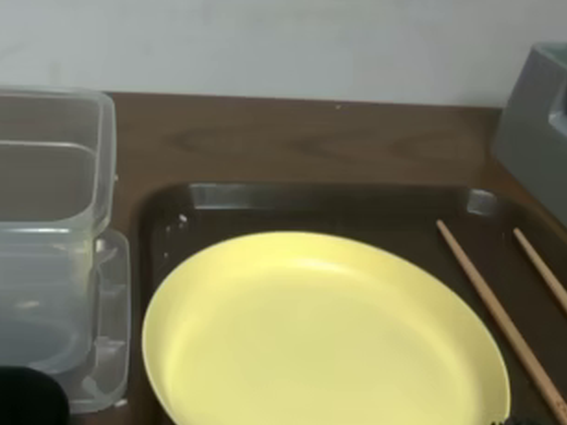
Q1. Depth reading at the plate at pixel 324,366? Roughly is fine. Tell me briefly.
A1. I'd say 318 millimeters.

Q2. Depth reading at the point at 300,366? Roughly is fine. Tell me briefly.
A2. I'd say 315 millimeters.

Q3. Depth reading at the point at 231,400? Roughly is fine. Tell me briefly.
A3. I'd say 288 millimeters.

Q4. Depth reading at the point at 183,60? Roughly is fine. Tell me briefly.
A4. I'd say 576 millimeters.

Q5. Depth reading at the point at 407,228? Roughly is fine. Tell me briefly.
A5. I'd say 445 millimeters.

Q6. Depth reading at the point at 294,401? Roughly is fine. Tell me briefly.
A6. I'd say 294 millimeters.

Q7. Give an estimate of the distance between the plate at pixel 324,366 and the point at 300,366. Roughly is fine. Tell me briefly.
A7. Roughly 13 millimeters in a straight line.

